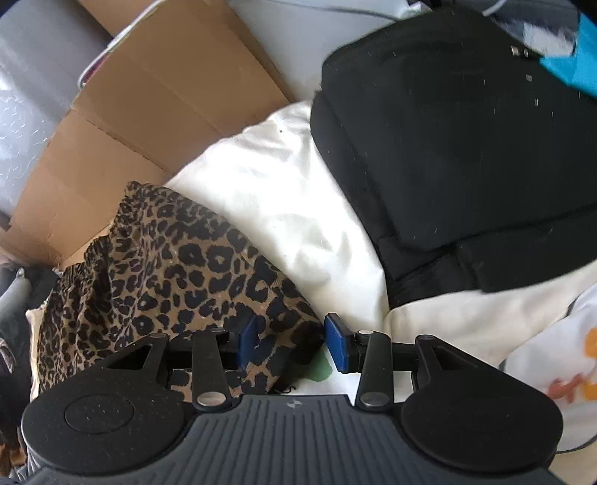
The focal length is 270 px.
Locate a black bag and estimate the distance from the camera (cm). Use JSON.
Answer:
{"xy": [466, 149], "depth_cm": 13.8}

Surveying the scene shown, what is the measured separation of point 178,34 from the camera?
20.8cm

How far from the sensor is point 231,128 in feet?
1.135

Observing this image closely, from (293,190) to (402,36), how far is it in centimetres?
20.7

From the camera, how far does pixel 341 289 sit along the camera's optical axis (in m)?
0.170

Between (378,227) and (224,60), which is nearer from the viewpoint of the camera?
(378,227)

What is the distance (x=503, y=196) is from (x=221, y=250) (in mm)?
205

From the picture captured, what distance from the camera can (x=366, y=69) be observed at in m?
0.204

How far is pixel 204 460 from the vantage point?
0.124 feet

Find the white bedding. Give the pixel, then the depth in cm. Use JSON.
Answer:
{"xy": [276, 209], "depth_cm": 23.5}

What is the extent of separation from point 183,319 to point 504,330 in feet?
0.773

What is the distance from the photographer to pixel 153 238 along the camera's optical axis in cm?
26.9

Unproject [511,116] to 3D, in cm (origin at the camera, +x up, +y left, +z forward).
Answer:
(9.4, -15.0, 13.1)

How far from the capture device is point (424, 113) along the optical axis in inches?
6.27

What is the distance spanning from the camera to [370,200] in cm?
17.6

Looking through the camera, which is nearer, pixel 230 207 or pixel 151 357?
pixel 151 357

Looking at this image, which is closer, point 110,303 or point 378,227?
point 378,227

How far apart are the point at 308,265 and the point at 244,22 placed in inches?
10.94

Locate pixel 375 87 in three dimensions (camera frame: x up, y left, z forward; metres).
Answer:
(0.134, -0.065, 0.190)
